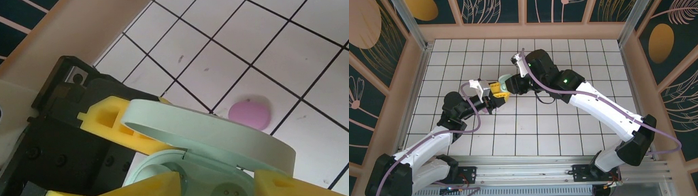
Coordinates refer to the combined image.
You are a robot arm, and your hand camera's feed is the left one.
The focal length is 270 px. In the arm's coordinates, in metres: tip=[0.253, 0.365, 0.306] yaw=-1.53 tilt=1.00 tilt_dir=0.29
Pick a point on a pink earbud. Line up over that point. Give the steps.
Pink earbud: at (249, 111)
Spot straight below the gripper: (217, 184)
Offset right in the picture ≈ -0.057 m, after correcting for the viewing angle (in raw pixels, the point is right of the landing spot)
Offset up in the picture ≈ 0.144 m
Picture right, in the arm's axes = (cos(yaw), sin(yaw)) = (cos(-1.53), sin(-1.53)) = (0.041, -0.999)
Picture up, in the arm's axes = (-sin(yaw), cos(yaw)) = (0.999, 0.041)
Move = offset right × picture right + offset up × picture up = -0.057 × (0.041, -0.999) + 0.144 × (0.999, 0.041) = (0.142, 0.063) m
Goal = tip + move = (0.253, 0.365) + (0.142, 0.063) = (0.395, 0.428) m
Distance to move = √(0.142² + 0.063²) = 0.155 m
Lined up before the move (within 0.02 m)? 0.155 ≥ 0.02, so no
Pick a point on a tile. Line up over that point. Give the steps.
Tile: at (334, 8)
Spot straight below the gripper: (217, 184)
Offset right in the picture ≈ 0.097 m
Offset up in the picture ≈ 0.293 m
Picture right, in the arm's axes = (cos(yaw), sin(yaw)) = (cos(-1.53), sin(-1.53)) = (0.041, -0.999)
Picture up, in the arm's axes = (-sin(yaw), cos(yaw)) = (0.999, 0.041)
Move = offset right × picture right + offset up × picture up = 0.097 × (0.041, -0.999) + 0.293 × (0.999, 0.041) = (0.297, -0.085) m
Goal = tip + move = (0.253, 0.365) + (0.297, -0.085) = (0.550, 0.280) m
Distance to move = √(0.297² + (-0.085)²) = 0.309 m
Lined up before the move (within 0.02 m)? 0.309 ≥ 0.02, so no
